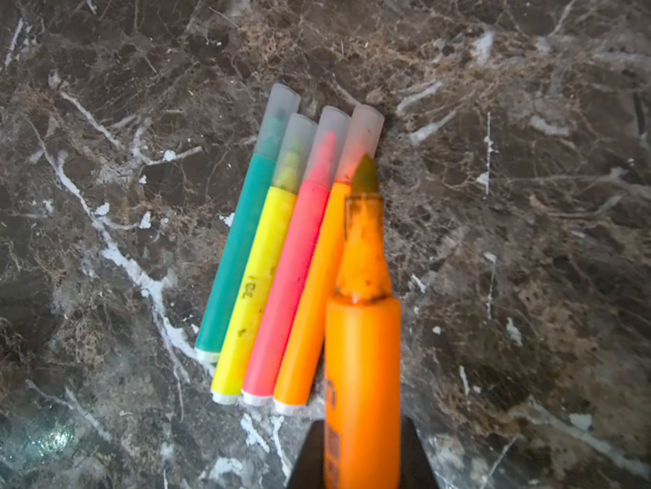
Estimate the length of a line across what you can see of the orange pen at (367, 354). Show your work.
Physical size ≈ 1.7 cm
Opposite edges: (325, 354), (400, 355)
Apparent size = √((400 - 325)² + (355 - 354)²) = 75 px
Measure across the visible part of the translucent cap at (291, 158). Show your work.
Physical size ≈ 3.5 cm
Opposite edges: (283, 189), (304, 116)
Apparent size = √((304 - 283)² + (189 - 116)²) = 76 px
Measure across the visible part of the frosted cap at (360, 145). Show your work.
Physical size ≈ 3.4 cm
Opposite edges: (350, 181), (371, 106)
Apparent size = √((371 - 350)² + (181 - 106)²) = 78 px
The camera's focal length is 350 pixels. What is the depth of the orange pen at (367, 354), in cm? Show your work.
Distance from the camera = focal length × physical size / apparent size = 350 × 1.7 / 75 = 7.9 cm
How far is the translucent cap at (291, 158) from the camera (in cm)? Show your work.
Distance from the camera = focal length × physical size / apparent size = 350 × 3.5 / 76 = 16.1 cm
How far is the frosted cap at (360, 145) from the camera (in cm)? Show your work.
Distance from the camera = focal length × physical size / apparent size = 350 × 3.4 / 78 = 15.3 cm
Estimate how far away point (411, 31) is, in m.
0.173
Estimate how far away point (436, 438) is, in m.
0.143
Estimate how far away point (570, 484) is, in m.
0.126
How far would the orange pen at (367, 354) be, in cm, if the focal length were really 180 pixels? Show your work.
Distance from the camera = focal length × physical size / apparent size = 180 × 1.7 / 75 = 4.1 cm
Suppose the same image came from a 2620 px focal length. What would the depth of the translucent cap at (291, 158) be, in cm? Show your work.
Distance from the camera = focal length × physical size / apparent size = 2620 × 3.5 / 76 = 120.7 cm
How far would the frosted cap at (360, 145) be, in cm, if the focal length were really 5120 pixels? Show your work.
Distance from the camera = focal length × physical size / apparent size = 5120 × 3.4 / 78 = 223.2 cm
